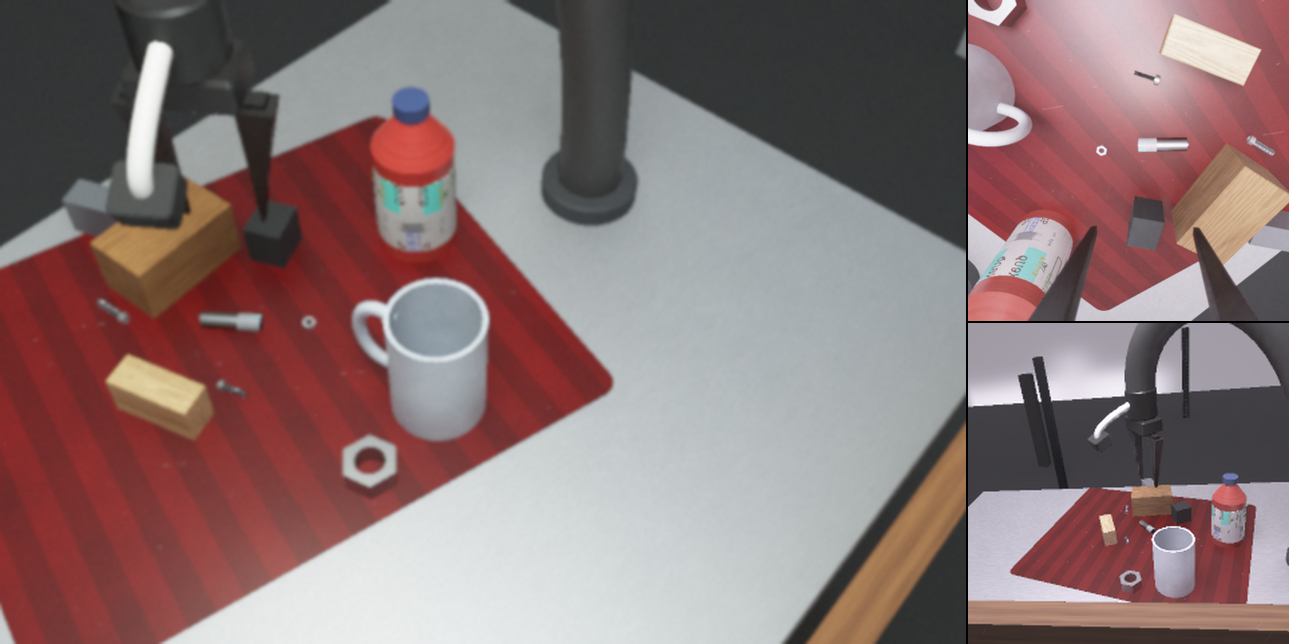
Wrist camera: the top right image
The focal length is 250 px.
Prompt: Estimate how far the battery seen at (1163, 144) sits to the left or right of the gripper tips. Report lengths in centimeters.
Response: right 1.7

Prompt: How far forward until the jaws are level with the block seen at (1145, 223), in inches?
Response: 3.7

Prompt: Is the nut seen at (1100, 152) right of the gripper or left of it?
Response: left

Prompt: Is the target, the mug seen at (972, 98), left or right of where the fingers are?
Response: left

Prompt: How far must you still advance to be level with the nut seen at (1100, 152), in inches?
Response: 5.2

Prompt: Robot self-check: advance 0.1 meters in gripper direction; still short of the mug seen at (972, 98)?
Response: no

